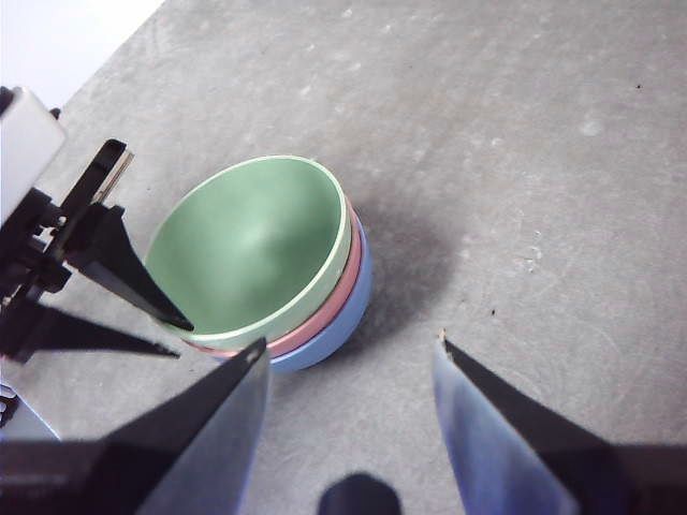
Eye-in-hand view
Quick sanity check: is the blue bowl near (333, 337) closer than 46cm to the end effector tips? yes
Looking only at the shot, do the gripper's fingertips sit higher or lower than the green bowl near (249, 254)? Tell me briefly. The gripper's fingertips are lower in the shot.
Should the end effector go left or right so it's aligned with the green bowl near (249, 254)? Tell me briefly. It's left for the green bowl near (249, 254).
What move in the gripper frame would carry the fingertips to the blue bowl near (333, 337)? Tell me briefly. Shift 1.2cm left, 9.8cm down and 17.0cm forward.
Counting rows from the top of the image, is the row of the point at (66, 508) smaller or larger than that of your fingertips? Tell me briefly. The row number is larger for the point at (66, 508).
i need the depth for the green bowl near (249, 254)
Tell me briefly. Its depth is about 40.3cm.
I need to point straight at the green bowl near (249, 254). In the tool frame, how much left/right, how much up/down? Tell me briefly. It's 8.5cm left and 7.3cm down in the gripper's frame.
